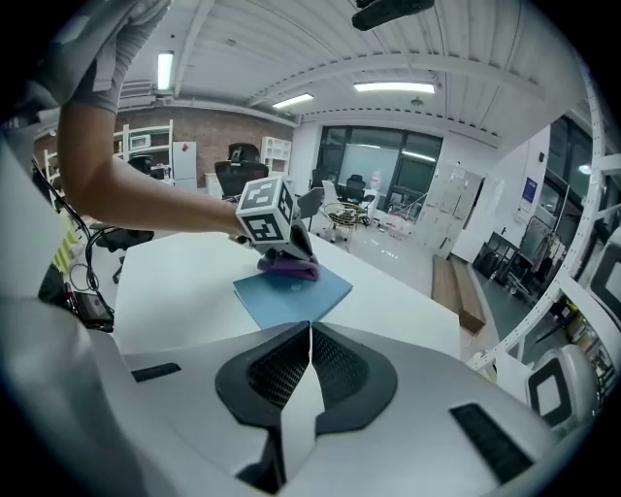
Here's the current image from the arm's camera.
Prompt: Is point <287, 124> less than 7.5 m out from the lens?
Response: Yes

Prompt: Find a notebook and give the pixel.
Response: <296, 294>

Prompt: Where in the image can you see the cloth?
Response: <288, 265>

